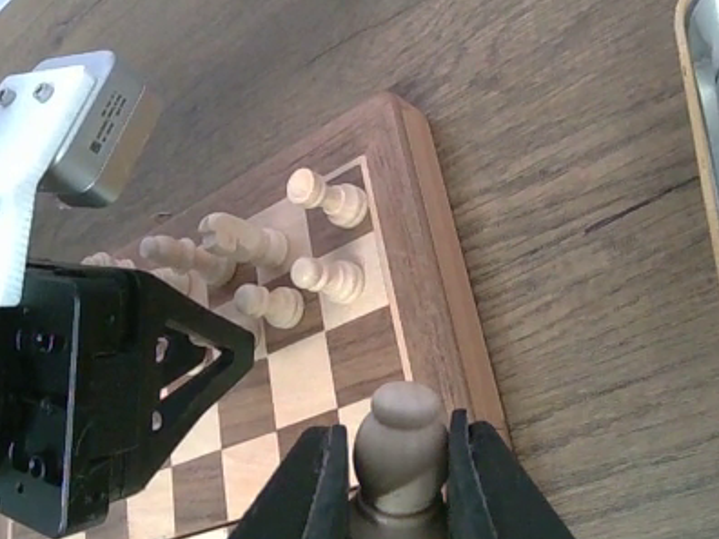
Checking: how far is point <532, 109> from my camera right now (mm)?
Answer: Around 267 mm.
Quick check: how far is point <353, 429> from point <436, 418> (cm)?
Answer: Around 17.1 cm.
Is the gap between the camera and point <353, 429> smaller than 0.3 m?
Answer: Yes.
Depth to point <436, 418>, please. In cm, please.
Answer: Around 9.1 cm.
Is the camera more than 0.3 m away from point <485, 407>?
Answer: No.
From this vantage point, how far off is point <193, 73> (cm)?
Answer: Around 40.6 cm.
